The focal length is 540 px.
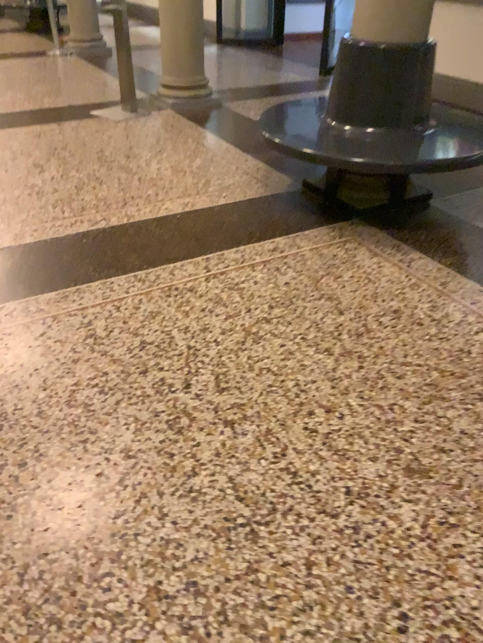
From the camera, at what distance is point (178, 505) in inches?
57.1

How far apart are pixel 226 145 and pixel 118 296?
7.04 ft

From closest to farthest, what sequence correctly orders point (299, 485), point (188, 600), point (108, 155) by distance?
1. point (188, 600)
2. point (299, 485)
3. point (108, 155)

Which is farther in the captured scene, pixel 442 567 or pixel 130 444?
pixel 130 444

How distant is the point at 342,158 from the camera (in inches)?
103

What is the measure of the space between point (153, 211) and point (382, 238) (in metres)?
1.26

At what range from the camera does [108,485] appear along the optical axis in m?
1.50

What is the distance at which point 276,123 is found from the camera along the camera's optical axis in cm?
295

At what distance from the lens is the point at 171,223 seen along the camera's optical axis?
2.87 meters

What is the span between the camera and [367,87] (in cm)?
278

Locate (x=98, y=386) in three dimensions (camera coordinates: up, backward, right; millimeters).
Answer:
(-246, -1823, -484)

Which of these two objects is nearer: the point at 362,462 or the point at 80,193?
the point at 362,462

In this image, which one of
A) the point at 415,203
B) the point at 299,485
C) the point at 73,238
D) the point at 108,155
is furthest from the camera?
the point at 108,155

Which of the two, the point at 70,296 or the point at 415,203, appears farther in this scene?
the point at 415,203

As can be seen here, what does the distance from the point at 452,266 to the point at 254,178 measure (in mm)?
1436

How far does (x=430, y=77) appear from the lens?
2.82 meters

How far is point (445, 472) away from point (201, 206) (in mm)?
2029

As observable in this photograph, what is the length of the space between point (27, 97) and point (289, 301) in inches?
152

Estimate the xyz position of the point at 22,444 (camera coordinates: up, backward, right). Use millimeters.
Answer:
(-391, -1612, -654)

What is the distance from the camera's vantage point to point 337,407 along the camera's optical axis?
69.4 inches

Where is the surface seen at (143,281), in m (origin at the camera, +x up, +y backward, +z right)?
(0.15, -2.40, -0.43)

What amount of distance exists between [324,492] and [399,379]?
570mm

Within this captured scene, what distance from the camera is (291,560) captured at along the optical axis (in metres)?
1.33
